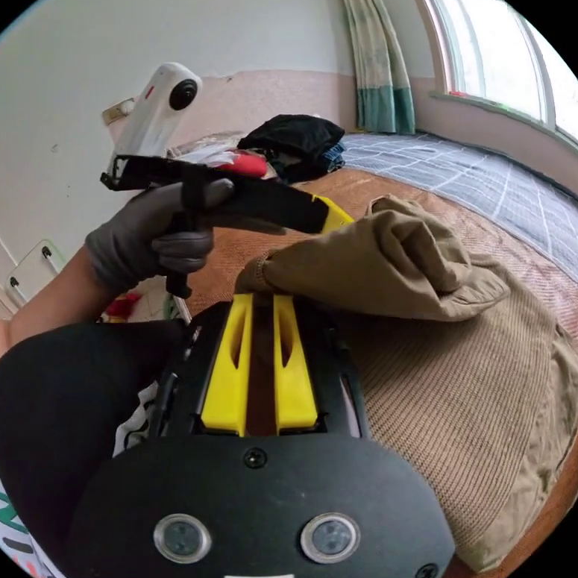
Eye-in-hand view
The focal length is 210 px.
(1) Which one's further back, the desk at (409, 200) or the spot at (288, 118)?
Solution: no desk in this image
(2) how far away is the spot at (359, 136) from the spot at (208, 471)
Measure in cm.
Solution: 233.2
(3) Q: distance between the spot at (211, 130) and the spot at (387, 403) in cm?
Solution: 184.0
